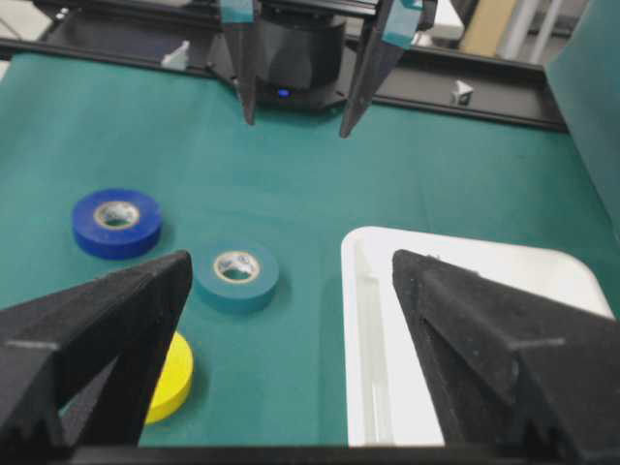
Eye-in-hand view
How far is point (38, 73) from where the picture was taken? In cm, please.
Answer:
Along the camera's viewing axis, point (38, 73) is 70.4 centimeters out.
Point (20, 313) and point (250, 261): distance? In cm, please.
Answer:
Measured in 3D, the distance from point (20, 313) to point (250, 261) is 41.8 centimeters.
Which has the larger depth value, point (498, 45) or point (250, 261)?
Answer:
Of point (498, 45) and point (250, 261), the more distant from the viewpoint is point (498, 45).
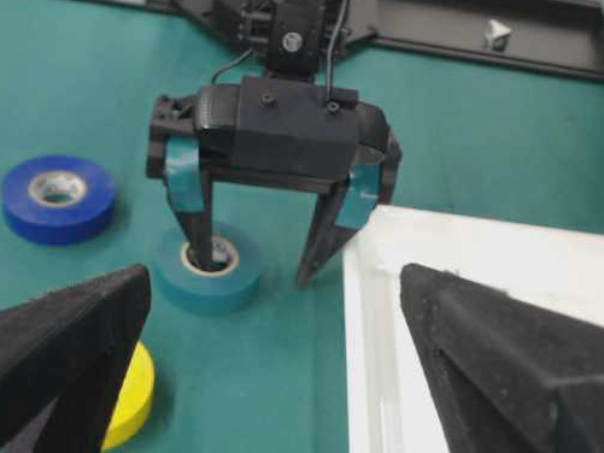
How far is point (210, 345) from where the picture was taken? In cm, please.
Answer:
Along the camera's viewing axis, point (210, 345) is 46.6 centimeters out.
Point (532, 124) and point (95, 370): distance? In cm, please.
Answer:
Measured in 3D, the distance from point (532, 124) to point (95, 370) is 63.8 centimeters.
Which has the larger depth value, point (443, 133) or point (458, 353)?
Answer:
Of point (443, 133) and point (458, 353), the more distant from the viewpoint is point (443, 133).
